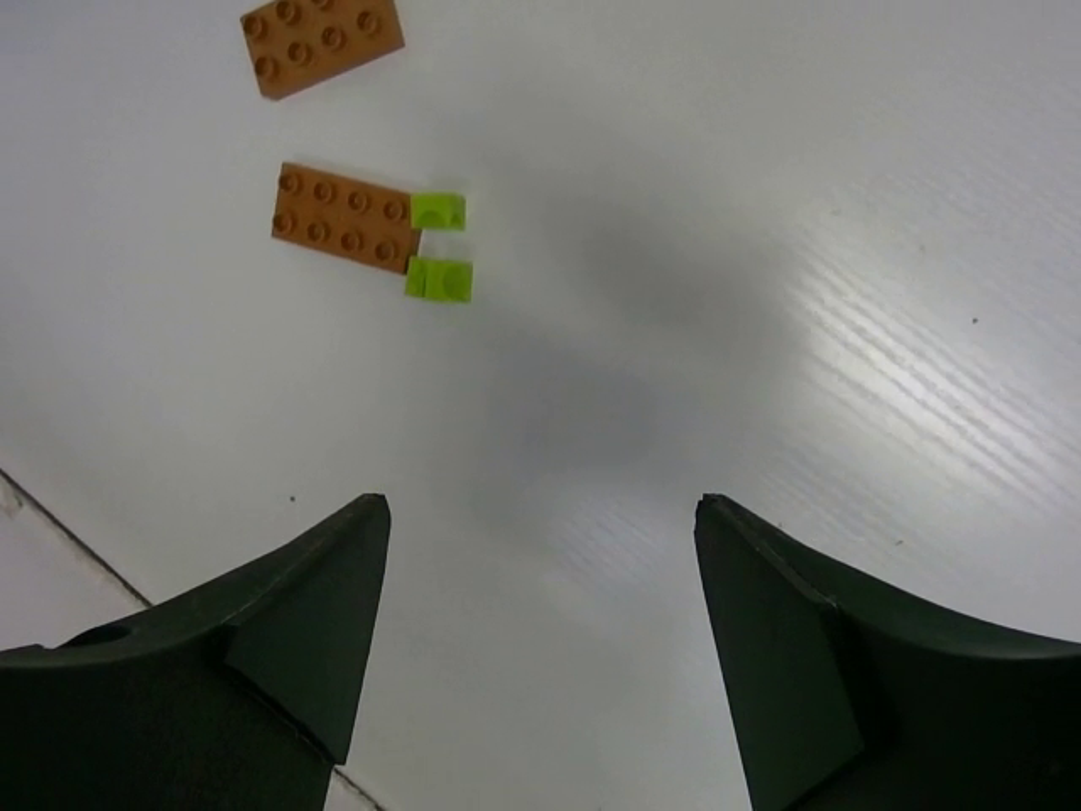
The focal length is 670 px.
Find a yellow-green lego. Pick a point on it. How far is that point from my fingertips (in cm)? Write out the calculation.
Where the fingertips would meet: pixel (540, 510), depth: about 14.9 cm
Yellow-green lego: pixel (433, 210), depth: about 25.0 cm
Ahead = object depth - fingertip depth = 25.0 - 14.9 = 10.1 cm
Right of the fingertips: about -4.2 cm
Down from the fingertips: about -9.8 cm
Total distance = sqrt(ahead^2 + right^2 + down^2) = sqrt(10.1^2 + (-4.2)^2 + (-9.8)^2) = 14.7 cm
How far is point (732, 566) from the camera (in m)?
0.121
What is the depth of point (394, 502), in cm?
29.2
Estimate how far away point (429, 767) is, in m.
0.313
